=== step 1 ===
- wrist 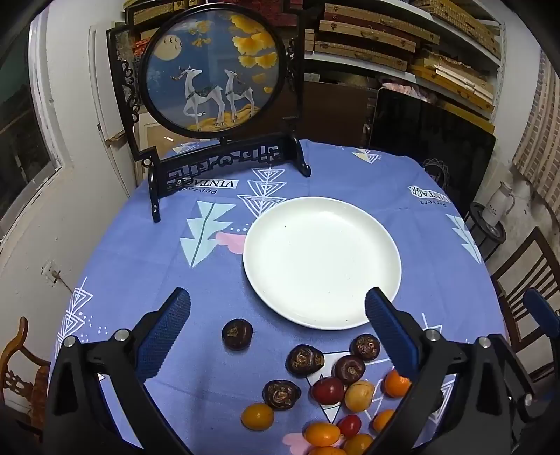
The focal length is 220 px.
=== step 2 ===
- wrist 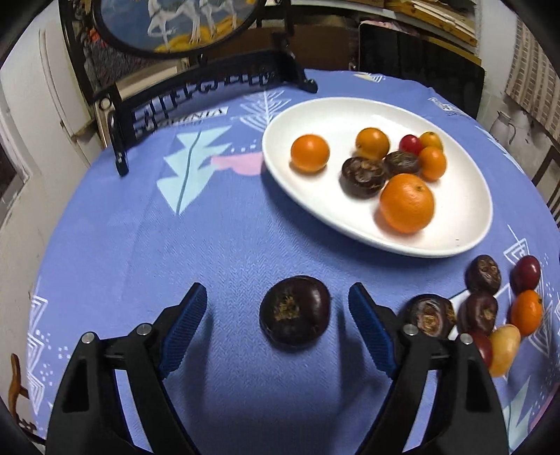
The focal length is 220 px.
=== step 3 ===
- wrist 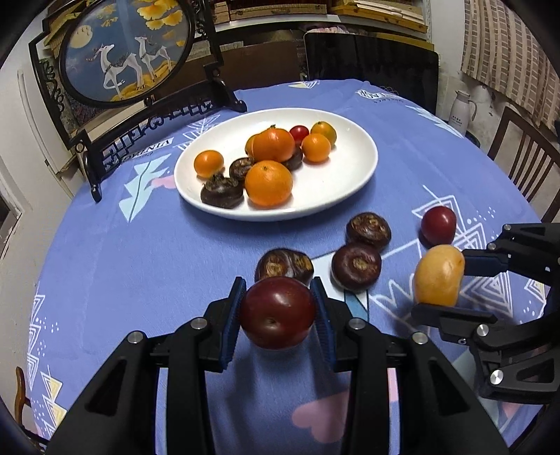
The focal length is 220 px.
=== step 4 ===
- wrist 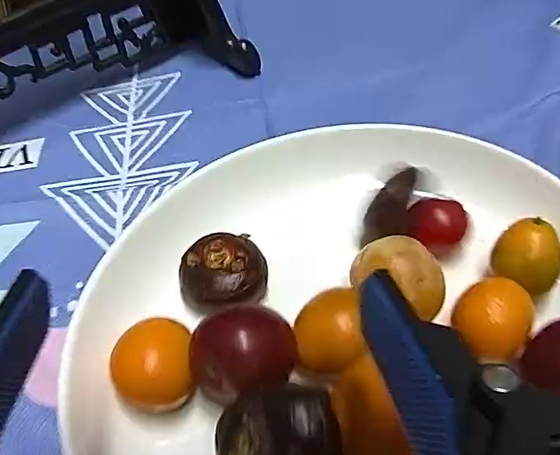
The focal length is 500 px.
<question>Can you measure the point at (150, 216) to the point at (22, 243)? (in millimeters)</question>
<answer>101 mm.</answer>
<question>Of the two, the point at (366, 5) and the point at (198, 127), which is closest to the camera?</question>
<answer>The point at (198, 127).</answer>
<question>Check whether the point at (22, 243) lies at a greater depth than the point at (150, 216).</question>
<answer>Yes.</answer>
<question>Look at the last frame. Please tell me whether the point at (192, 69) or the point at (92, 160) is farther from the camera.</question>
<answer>The point at (192, 69).</answer>
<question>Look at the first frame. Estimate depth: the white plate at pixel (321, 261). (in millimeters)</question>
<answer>344 mm.</answer>
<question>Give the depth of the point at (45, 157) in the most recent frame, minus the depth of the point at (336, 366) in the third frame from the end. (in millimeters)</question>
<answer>220 mm.</answer>
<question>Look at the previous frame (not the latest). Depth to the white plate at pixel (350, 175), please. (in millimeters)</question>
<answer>232 mm.</answer>
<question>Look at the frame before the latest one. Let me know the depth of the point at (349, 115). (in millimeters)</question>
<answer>356 mm.</answer>
